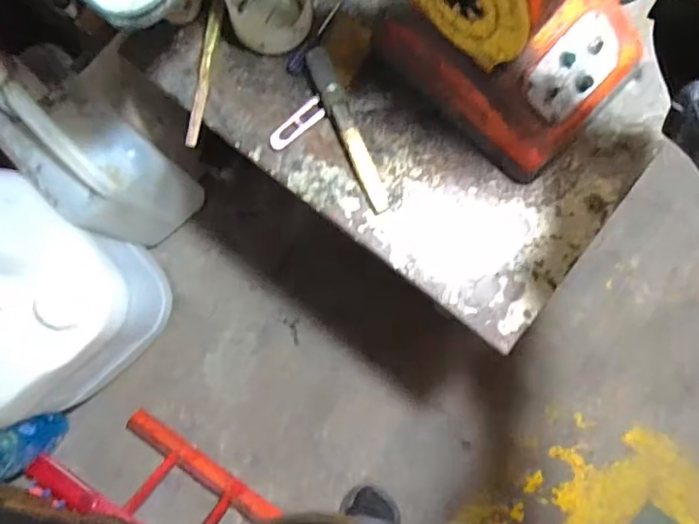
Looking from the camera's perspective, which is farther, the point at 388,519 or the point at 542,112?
the point at 388,519

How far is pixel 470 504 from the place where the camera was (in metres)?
0.926

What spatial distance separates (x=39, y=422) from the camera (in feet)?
2.823

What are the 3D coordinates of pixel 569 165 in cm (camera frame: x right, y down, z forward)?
(24.2, -10.6, 58.6)

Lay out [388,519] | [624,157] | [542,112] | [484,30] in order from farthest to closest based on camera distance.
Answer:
[388,519], [624,157], [542,112], [484,30]

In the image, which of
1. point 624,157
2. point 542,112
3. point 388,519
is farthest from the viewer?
point 388,519

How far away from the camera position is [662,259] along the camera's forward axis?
37.27 inches

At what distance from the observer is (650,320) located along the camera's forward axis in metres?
0.953

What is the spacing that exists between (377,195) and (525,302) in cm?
19.7

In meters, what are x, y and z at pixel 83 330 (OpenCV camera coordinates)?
(-0.335, 0.086, 0.695)

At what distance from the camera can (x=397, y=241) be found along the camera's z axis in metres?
0.592

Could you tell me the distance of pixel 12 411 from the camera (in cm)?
69.0

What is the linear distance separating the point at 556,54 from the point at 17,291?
26.54 inches

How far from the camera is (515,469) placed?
0.928 m

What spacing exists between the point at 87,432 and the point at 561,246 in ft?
2.604

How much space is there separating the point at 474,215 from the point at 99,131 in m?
0.484

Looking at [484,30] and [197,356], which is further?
[197,356]

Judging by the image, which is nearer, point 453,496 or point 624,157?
point 624,157

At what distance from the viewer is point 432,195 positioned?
593 millimetres

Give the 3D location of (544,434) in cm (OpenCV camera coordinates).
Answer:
(33.6, 29.6, 92.7)

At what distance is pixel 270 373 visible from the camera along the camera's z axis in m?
0.950

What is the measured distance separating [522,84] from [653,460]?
2.450ft

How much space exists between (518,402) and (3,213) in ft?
2.686
